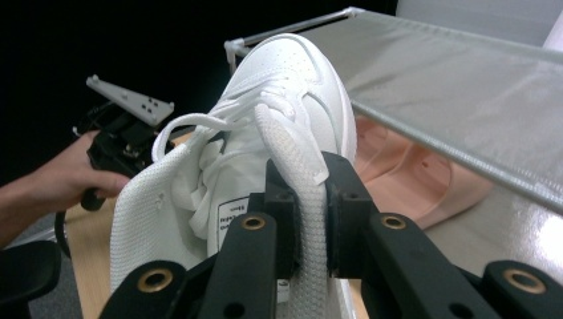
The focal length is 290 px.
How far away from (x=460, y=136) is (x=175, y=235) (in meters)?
0.224

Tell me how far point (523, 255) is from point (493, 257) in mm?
36

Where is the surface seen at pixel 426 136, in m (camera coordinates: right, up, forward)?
(0.116, 0.018, 0.228)

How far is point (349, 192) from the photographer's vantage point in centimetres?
8.1

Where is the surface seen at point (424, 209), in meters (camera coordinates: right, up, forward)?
(0.183, -0.064, 0.367)

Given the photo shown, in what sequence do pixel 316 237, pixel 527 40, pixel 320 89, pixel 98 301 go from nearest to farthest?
pixel 316 237 → pixel 320 89 → pixel 98 301 → pixel 527 40

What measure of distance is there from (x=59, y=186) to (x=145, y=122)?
11.2 cm

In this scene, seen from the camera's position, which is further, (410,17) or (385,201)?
(410,17)

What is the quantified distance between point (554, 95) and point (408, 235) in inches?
12.65

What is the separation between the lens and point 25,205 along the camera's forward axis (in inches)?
12.05

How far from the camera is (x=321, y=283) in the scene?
0.084 meters

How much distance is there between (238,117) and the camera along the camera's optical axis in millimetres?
151

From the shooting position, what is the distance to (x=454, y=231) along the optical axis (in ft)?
1.223

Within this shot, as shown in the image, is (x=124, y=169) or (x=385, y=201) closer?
(x=124, y=169)

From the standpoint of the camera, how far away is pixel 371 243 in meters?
0.069

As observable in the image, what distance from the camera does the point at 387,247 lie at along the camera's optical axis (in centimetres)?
6.2

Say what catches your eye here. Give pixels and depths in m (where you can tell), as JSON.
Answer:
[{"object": "sneaker", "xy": [292, 99]}, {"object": "top shelf", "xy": [465, 73], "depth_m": 0.317}]

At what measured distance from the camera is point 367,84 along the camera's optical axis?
12.24 inches
